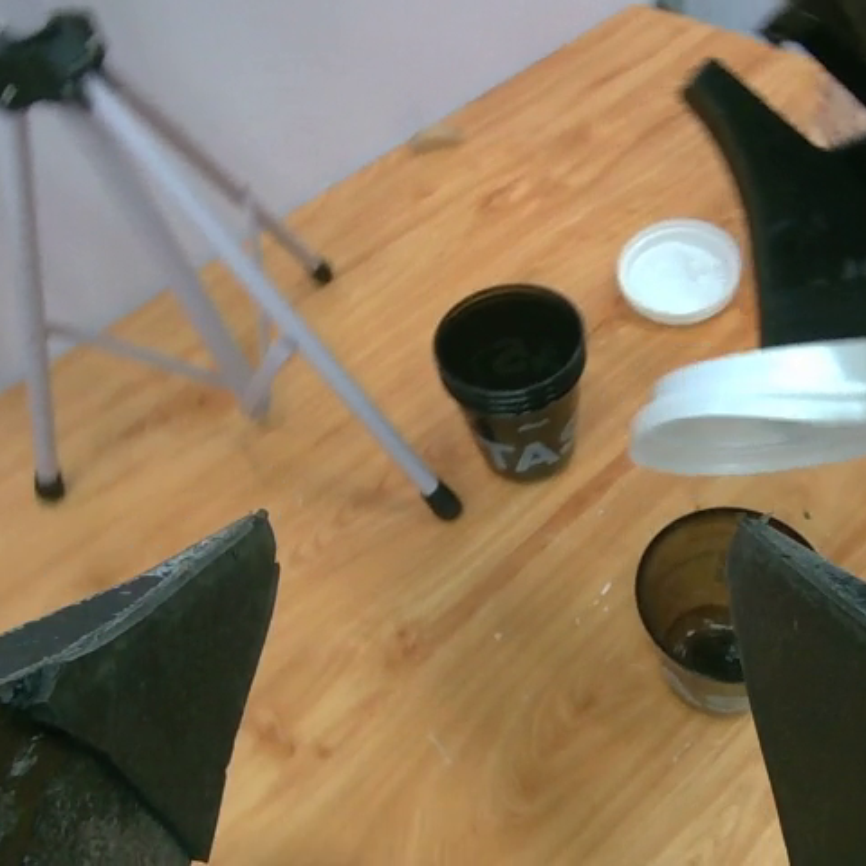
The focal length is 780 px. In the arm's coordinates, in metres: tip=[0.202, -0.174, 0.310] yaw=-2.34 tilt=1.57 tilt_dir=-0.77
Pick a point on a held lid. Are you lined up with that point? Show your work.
Held lid: at (767, 406)
Where the gripper would land if lowered vertically: (602, 859)
Error right in the picture ≈ 0.059 m
Error up in the picture ≈ 0.039 m
Picture right, in the arm's axes = (cos(yaw), sin(yaw)) = (cos(-2.34), sin(-2.34)) = (-0.696, -0.718)
Picture up, in the arm's axes = (-sin(yaw), cos(yaw)) = (0.718, -0.696)
Move = error right × picture right + error up × picture up = 0.059 × (-0.696, -0.718) + 0.039 × (0.718, -0.696) = (-0.013, -0.070) m
Goal = tip + move = (0.202, -0.174) + (-0.013, -0.070) = (0.189, -0.244) m
Distance to move = √((-0.013)² + (-0.070)²) = 0.071 m
Lined up (within 0.02 m)? 0.071 ≥ 0.02, so no
